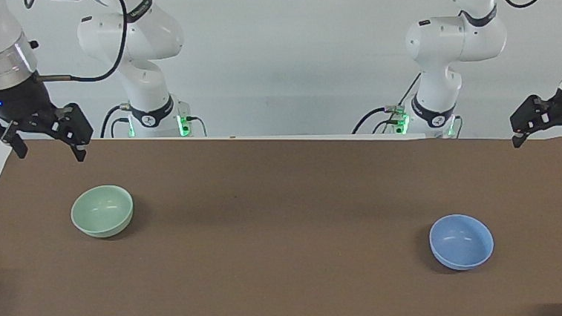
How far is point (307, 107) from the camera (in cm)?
196.0
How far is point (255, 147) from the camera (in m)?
1.226
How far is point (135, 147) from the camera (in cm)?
121.7
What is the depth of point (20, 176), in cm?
114.6
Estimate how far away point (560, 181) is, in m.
1.177
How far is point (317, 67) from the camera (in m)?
1.801
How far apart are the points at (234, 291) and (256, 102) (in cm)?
117.0
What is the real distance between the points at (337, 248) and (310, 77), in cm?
103.4
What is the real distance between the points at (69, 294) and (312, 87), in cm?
129.7
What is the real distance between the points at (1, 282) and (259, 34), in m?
1.192
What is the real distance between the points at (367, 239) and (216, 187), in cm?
39.5
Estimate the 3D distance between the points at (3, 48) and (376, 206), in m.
0.813
